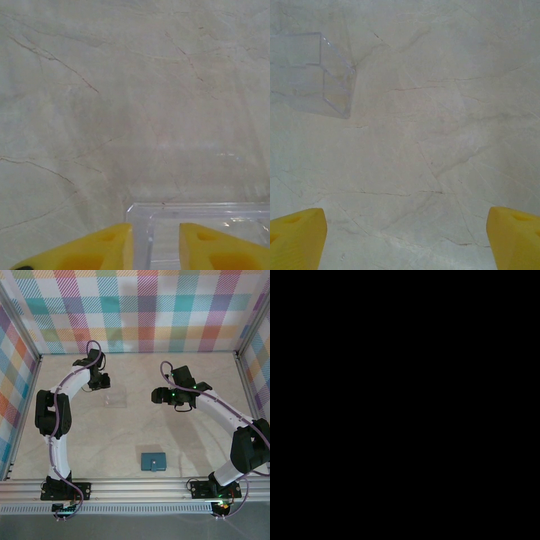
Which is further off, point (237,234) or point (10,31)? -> Point (237,234) is further away.
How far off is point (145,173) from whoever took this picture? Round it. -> The camera is 16 cm from point (145,173).
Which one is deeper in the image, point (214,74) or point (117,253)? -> The farther one is point (214,74).
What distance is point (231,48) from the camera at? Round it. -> About 16 cm.
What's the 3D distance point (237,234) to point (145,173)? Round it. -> Just about 8 cm.
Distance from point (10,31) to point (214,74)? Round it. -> Just about 12 cm.
